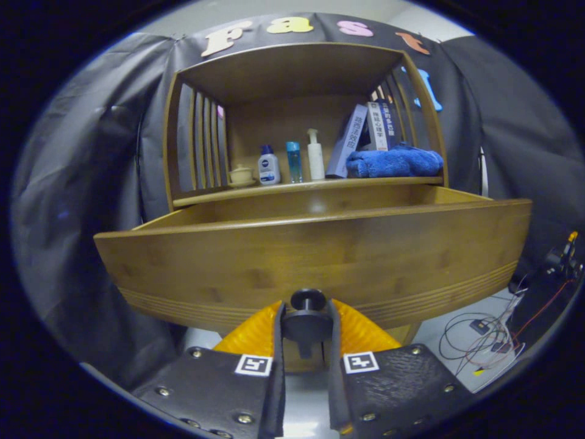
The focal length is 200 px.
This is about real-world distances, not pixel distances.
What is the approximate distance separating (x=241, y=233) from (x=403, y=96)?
522 mm

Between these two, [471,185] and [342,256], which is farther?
[471,185]

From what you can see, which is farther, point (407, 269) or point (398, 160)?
point (398, 160)

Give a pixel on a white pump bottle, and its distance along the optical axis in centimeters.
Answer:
(315, 156), 59.1 centimeters

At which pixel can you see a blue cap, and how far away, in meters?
(266, 150), 0.571 meters

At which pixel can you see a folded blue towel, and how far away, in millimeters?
[396,161], 300 millimeters

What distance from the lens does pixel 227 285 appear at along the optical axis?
0.500 feet

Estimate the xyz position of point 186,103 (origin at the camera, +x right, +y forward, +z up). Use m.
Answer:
(-0.455, 0.609, 0.558)

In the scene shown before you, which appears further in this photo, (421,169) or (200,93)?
(200,93)

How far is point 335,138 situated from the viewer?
2.058ft

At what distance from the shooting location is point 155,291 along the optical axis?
0.555 ft

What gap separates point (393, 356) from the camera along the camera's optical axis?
0.055 m

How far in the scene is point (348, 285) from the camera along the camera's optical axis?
0.141 metres

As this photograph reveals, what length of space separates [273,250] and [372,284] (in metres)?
0.082

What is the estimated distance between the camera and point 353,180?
0.314 meters

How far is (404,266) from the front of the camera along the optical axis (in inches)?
5.25

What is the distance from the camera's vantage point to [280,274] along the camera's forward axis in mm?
144

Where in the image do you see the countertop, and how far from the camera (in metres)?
(309,185), 0.320 metres

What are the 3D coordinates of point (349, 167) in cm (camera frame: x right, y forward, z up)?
(12.9, 43.3, 13.9)

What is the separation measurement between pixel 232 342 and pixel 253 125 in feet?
2.380

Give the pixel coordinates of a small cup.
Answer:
[241, 175]

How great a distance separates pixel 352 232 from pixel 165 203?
766 millimetres
